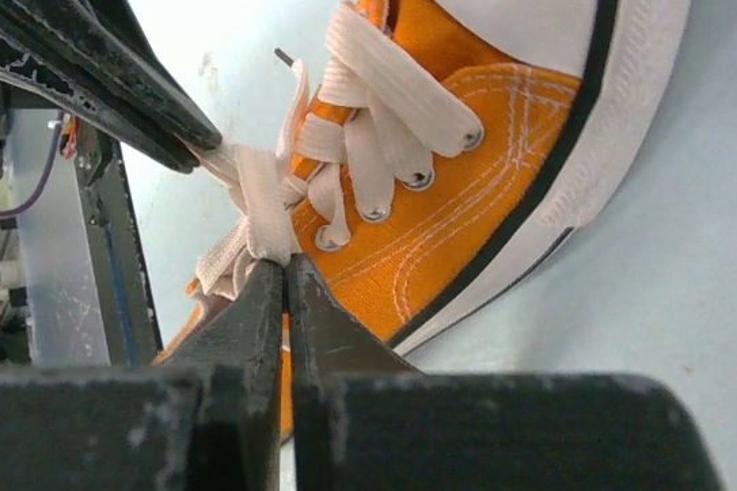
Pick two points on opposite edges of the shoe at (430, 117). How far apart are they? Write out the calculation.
Actual size ≈ 7.9 cm
Endpoints: (328, 31), (568, 233)
Apparent size = √((568 − 328)² + (233 − 31)²) = 314 px
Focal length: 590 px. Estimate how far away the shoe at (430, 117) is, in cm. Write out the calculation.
Depth = focal length × actual size ÷ apparent size = 590 × 7.9 ÷ 314 = 14.8 cm
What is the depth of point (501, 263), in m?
0.152
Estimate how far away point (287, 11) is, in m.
0.266
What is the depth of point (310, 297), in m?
0.109
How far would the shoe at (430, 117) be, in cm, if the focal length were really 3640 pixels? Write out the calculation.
Depth = focal length × actual size ÷ apparent size = 3640 × 7.9 ÷ 314 = 91.6 cm
